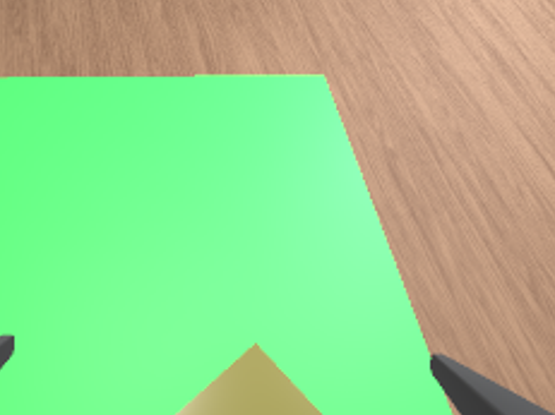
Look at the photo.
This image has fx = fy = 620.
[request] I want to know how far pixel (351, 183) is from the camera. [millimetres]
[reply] 563 millimetres
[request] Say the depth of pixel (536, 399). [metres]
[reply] 0.485 metres
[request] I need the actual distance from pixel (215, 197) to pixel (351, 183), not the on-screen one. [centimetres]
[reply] 12.6 centimetres
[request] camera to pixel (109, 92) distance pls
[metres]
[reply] 0.562 metres
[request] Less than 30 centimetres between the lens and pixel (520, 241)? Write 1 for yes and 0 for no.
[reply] 0
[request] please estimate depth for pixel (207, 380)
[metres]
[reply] 0.436 metres
